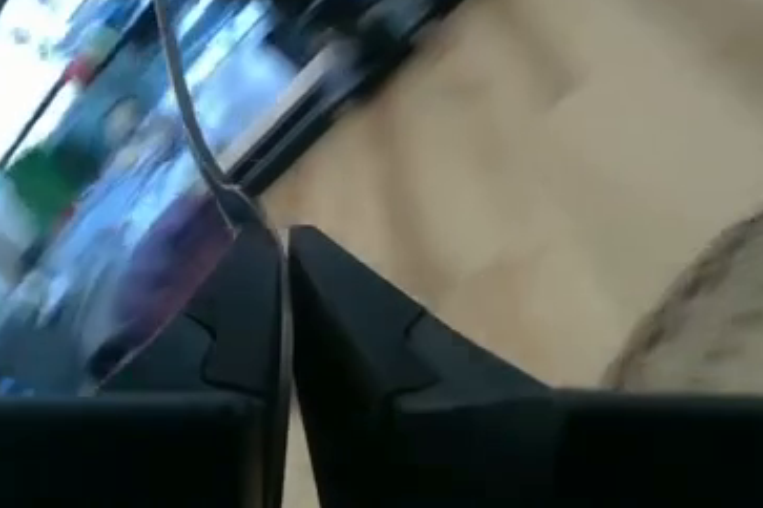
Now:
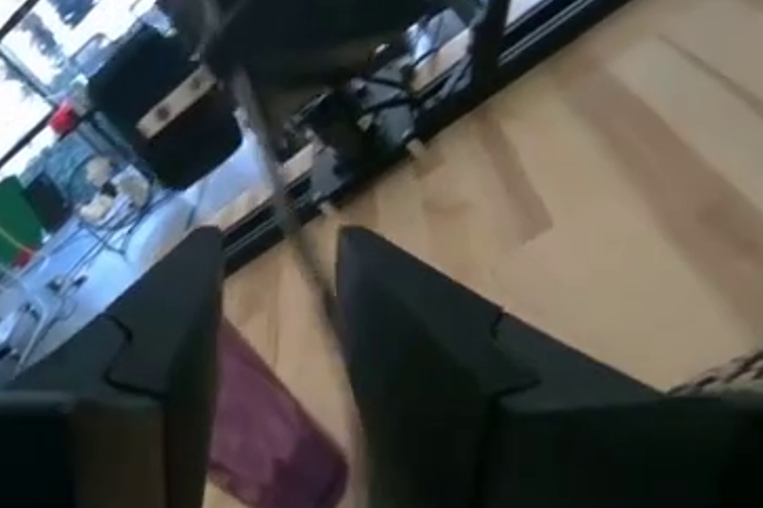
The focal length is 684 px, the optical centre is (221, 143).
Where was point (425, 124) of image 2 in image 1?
[438, 1]
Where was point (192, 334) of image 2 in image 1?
on the gripper
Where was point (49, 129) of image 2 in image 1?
[67, 87]
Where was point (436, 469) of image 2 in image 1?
on the gripper
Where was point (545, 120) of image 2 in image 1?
out of view
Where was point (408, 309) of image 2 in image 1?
on the gripper
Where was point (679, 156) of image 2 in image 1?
out of view
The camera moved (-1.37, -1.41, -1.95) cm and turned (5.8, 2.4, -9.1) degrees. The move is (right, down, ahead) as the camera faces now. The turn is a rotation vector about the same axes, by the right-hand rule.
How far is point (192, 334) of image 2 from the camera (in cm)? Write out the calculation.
In image 1: it moves with the camera, so can't triangulate
Depth ≈ 7.0 cm
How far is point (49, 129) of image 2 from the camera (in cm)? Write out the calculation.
In image 1: (67, 87)
Lens distortion: small
With the camera's turn undone = (67, 87) rotated by (-5.8, -2.4, 9.1) degrees = (43, 130)
Parallax in x = 43 − 49 = -6 px, too small to triangulate
Depth ≈ 514.2 cm
